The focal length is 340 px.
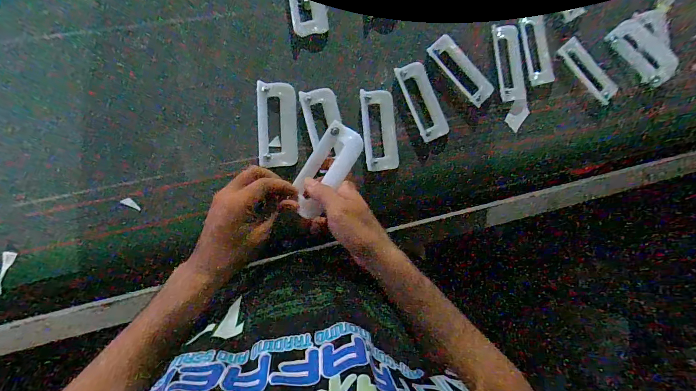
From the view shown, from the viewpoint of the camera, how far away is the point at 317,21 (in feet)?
1.683

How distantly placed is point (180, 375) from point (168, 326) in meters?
0.081

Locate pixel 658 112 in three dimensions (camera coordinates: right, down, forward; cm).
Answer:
(58.6, -15.7, 63.9)

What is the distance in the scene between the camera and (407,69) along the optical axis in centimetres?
52.0

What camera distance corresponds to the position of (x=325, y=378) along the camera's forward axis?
10.59 inches

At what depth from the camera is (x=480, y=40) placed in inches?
21.18

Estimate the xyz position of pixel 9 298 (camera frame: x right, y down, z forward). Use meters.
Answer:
(-0.446, 0.136, 0.446)

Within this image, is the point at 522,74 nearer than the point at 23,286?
No

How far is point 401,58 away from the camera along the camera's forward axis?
52.7 cm

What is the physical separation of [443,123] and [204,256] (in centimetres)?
38.7

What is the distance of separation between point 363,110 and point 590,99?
1.259 feet

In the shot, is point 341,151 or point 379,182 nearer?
point 341,151

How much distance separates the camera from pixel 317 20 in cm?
51.2

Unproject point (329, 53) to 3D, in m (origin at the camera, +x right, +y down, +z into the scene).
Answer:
(-0.028, -0.217, 0.518)

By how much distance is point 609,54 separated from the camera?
575 mm

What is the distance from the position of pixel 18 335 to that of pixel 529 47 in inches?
33.31

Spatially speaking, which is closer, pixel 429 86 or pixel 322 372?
pixel 322 372

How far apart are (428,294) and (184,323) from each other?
0.259m

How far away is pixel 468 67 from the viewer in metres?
0.540

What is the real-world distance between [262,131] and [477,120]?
33.2 cm

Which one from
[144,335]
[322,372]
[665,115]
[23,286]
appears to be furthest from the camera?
[665,115]

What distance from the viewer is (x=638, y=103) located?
1.944ft

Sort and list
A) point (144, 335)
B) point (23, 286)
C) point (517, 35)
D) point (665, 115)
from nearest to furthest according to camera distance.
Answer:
point (144, 335) < point (23, 286) < point (517, 35) < point (665, 115)
